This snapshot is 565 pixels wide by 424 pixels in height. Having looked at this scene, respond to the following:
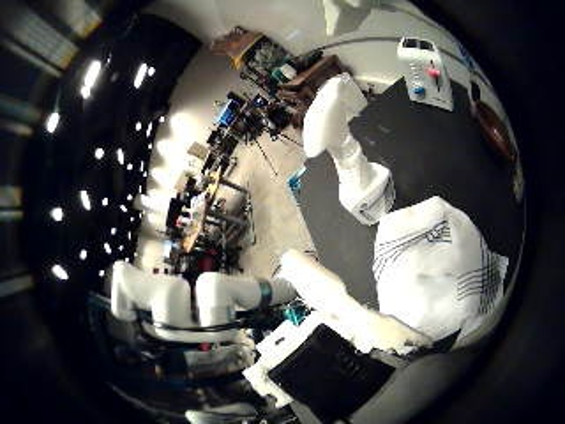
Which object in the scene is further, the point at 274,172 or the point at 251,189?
the point at 251,189

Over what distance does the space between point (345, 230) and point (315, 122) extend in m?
0.287

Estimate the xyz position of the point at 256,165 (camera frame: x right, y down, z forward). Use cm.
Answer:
(-53.8, -97.9, 284.4)

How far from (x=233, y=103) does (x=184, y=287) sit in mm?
5157

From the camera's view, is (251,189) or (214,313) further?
(251,189)

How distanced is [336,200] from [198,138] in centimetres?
639.7

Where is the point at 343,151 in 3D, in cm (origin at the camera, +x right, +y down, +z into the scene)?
(6.9, -6.6, 13.5)

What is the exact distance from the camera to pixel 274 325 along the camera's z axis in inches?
20.80

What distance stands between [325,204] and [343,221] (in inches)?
3.27

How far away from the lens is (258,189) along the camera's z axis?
7.864ft

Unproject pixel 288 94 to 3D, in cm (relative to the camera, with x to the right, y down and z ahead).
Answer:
(6.6, -105.4, 98.4)

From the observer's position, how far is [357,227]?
30.5 centimetres

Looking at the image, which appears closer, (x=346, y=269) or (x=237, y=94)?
(x=346, y=269)

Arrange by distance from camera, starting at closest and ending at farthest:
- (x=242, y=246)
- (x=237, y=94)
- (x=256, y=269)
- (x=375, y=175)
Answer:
(x=375, y=175)
(x=256, y=269)
(x=242, y=246)
(x=237, y=94)

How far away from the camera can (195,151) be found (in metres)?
4.520

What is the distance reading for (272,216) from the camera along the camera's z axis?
6.071 ft

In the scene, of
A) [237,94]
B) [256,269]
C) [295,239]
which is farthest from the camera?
[237,94]

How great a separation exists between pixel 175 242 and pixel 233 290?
7.949 ft

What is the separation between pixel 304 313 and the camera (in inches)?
16.39

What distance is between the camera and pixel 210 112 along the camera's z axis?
4136mm

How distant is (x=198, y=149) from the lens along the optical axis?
4645mm

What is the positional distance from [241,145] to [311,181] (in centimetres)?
490.7

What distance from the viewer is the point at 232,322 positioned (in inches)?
9.60
